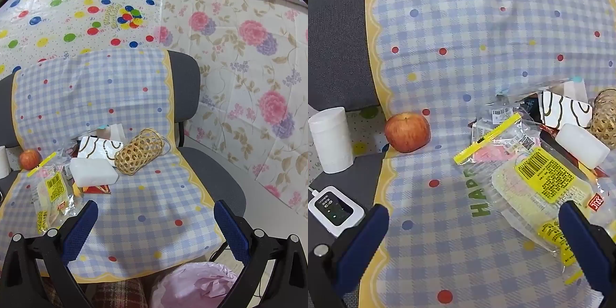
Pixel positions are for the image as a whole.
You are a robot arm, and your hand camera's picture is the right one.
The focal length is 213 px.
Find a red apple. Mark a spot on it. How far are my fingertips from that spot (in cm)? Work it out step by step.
Where the fingertips would meet: pixel (472, 203), depth ≈ 13.1 cm
Red apple: pixel (407, 131), depth ≈ 34.7 cm
Ahead = object depth − fingertip depth = 34.7 − 13.1 = 21.6 cm
Right of the fingertips ≈ -11.1 cm
Down from the fingertips ≈ -6.2 cm
Straight-line distance = √(ahead² + right² + down²) = √(21.6² + (-11.1)² + (-6.2)²) = 25.1 cm
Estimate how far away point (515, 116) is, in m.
0.292
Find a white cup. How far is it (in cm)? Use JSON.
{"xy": [331, 143], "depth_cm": 30.6}
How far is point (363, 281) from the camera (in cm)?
18.1
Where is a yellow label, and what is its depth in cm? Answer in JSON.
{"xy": [546, 184], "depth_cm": 24.3}
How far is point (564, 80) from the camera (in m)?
0.406
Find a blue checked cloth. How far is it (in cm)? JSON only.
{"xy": [473, 259], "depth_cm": 20.6}
